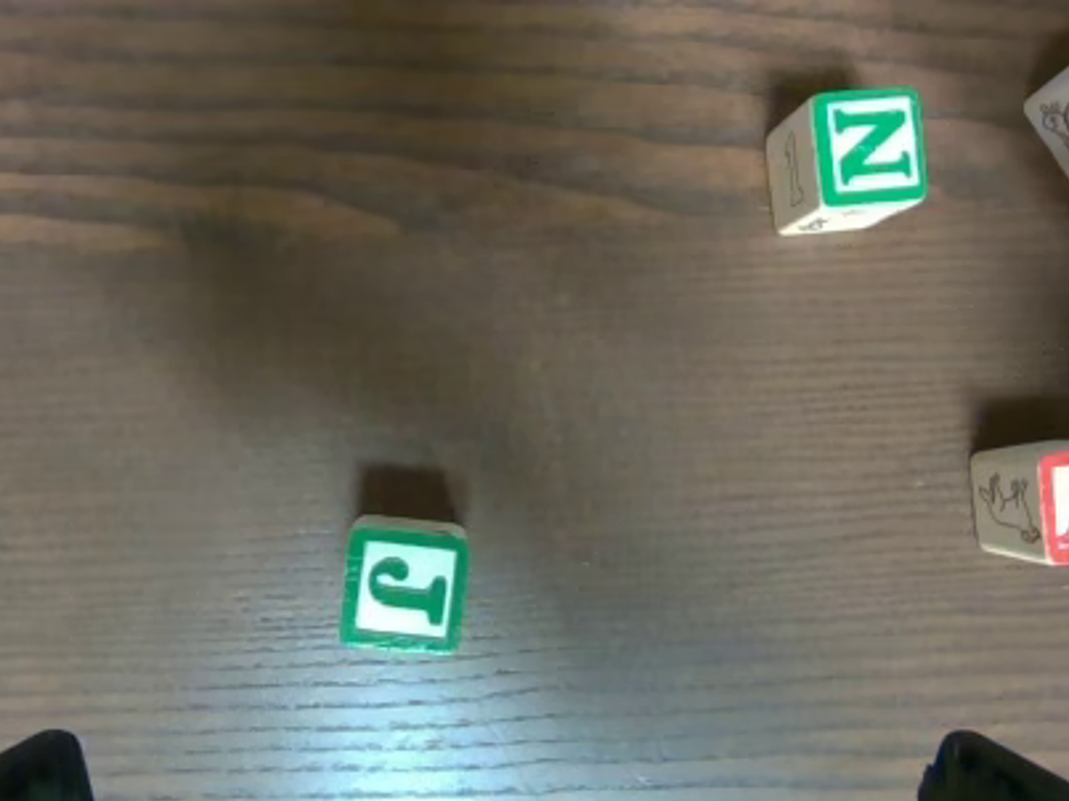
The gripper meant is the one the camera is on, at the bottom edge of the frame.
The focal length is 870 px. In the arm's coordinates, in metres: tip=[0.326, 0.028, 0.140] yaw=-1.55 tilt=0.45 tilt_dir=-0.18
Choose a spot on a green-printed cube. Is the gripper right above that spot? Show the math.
Green-printed cube: at (407, 555)
Going straight down, the gripper lands at: (449, 608)
Gap right in the picture ≈ -0.010 m
Gap up in the picture ≈ 0.013 m
Picture right, in the arm's axes = (cos(yaw), sin(yaw)) = (cos(-1.55), sin(-1.55)) = (0.021, -1.000)
Picture up, in the arm's axes = (-sin(yaw), cos(yaw)) = (1.000, 0.021)
Move = gap right × picture right + gap up × picture up = -0.010 × (0.021, -1.000) + 0.013 × (1.000, 0.021) = (0.013, 0.010) m
New position = tip + move = (0.326, 0.028) + (0.013, 0.010) = (0.339, 0.038) m
Length of the move = √(0.013² + 0.010²) = 0.016 m
Lined up (within 0.02 m)? 0.016 < 0.02, so yes
